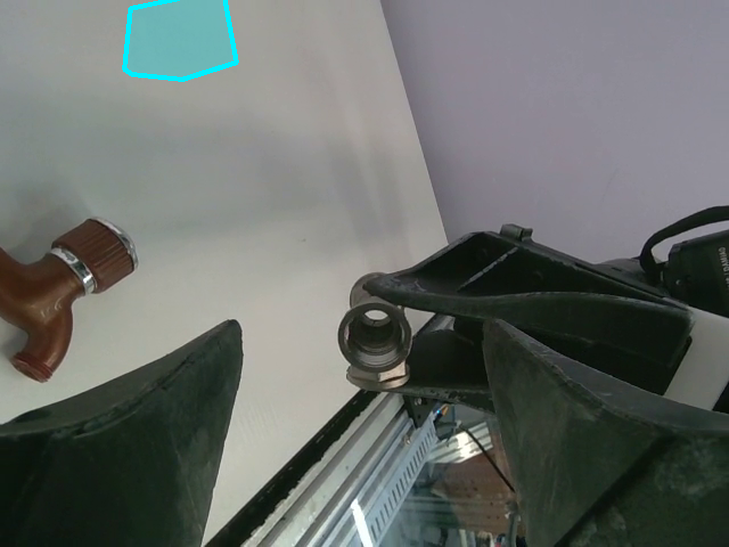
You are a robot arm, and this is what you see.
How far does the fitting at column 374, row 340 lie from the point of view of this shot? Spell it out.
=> Sixteen centimetres
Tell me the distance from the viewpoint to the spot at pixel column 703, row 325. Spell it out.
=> Seventeen centimetres
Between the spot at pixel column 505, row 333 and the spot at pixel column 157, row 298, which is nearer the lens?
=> The spot at pixel column 505, row 333
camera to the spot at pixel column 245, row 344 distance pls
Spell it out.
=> Thirty-six centimetres
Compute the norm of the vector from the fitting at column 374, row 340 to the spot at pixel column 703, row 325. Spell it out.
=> Thirteen centimetres
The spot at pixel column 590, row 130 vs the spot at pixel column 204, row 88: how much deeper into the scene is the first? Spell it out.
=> Thirty-nine centimetres
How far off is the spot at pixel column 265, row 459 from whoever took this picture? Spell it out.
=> Thirty-six centimetres
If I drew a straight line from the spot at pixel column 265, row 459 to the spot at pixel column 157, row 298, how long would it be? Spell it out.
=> Sixteen centimetres
